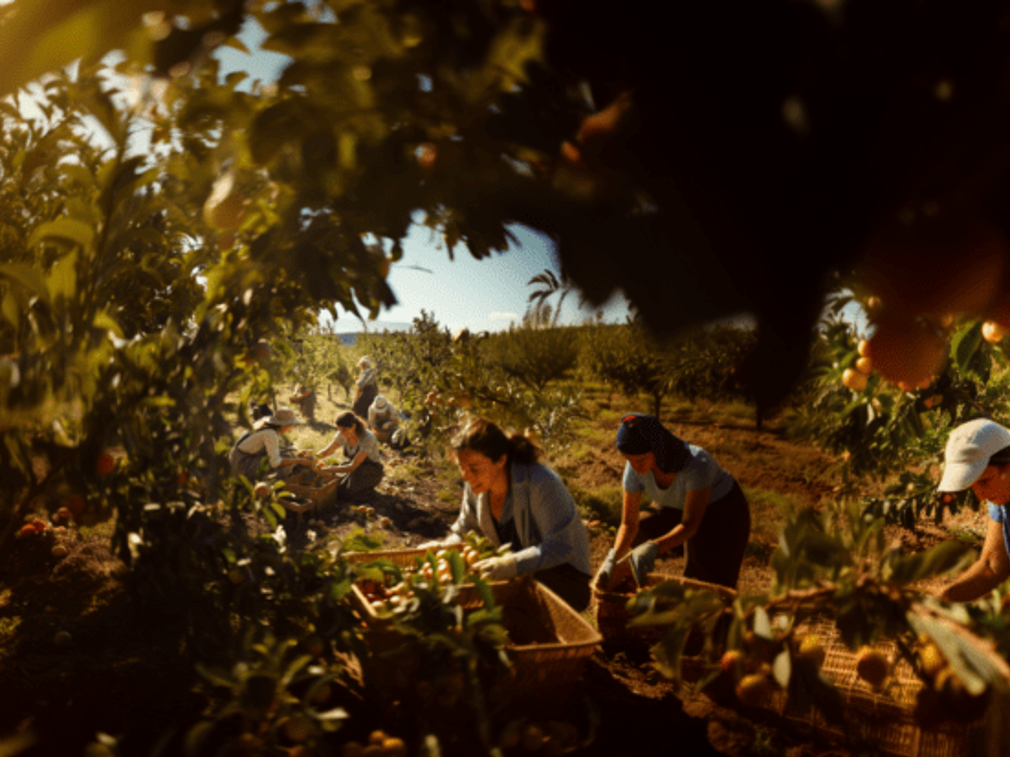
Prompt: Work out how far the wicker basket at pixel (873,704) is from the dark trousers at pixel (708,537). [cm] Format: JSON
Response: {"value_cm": 124.5}

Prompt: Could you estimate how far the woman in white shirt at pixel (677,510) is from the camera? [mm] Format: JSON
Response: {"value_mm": 3224}

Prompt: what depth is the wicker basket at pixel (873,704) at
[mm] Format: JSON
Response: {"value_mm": 1961}

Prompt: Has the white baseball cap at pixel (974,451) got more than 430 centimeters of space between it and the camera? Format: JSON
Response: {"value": false}

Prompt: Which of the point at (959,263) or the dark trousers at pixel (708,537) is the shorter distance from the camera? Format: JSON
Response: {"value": "point at (959,263)"}

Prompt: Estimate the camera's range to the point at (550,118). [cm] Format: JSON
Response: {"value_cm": 96.0}

